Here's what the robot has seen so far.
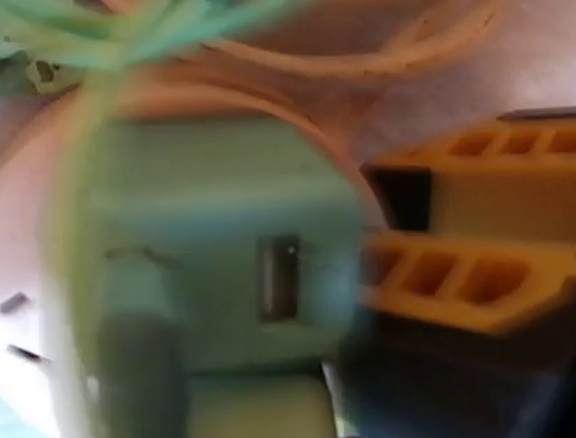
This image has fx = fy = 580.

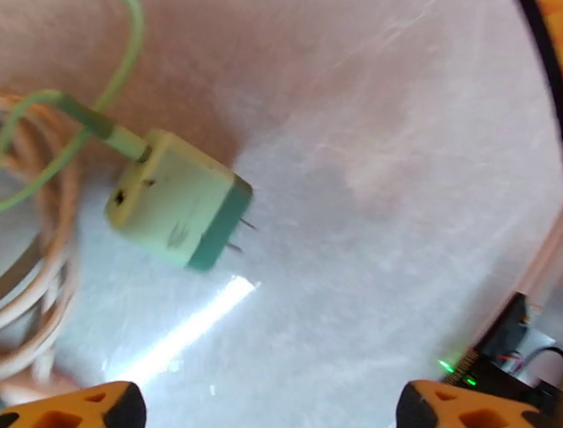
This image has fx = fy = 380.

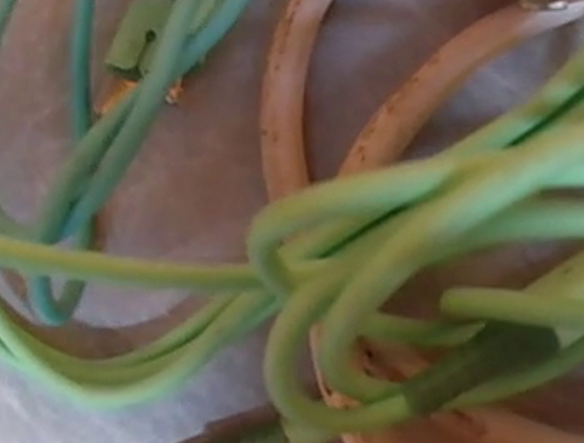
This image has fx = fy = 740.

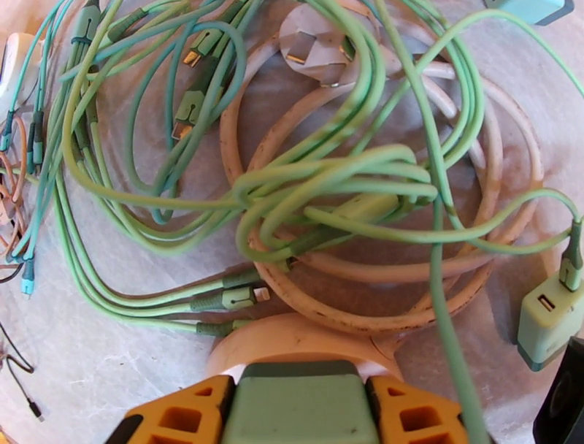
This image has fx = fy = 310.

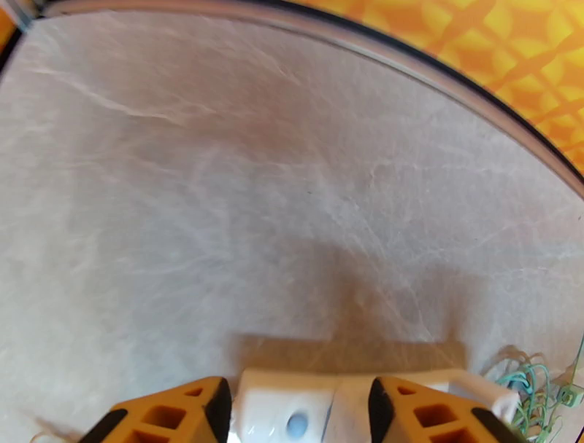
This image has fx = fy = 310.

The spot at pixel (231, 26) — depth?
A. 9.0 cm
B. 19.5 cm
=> B
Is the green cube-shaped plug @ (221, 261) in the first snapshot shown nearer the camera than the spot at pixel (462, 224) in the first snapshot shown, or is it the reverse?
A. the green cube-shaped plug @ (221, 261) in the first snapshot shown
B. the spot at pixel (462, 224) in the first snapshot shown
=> A
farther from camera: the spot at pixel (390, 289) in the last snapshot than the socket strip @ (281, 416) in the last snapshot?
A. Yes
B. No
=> A
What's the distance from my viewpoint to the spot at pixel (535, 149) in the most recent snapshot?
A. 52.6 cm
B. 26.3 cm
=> B
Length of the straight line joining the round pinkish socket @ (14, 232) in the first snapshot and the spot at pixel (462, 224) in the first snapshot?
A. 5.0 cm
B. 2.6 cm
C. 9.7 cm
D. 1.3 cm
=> C
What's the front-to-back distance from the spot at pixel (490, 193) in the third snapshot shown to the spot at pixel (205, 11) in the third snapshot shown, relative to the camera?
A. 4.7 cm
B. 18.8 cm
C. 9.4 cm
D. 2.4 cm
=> A
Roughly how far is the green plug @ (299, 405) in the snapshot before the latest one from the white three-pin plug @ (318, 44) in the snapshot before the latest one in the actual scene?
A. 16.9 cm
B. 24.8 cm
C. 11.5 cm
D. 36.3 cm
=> C
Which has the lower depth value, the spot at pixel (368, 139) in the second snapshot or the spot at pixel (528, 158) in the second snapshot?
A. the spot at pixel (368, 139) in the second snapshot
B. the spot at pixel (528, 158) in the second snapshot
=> A
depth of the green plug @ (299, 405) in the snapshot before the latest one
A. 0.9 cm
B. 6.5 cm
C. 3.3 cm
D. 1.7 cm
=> B
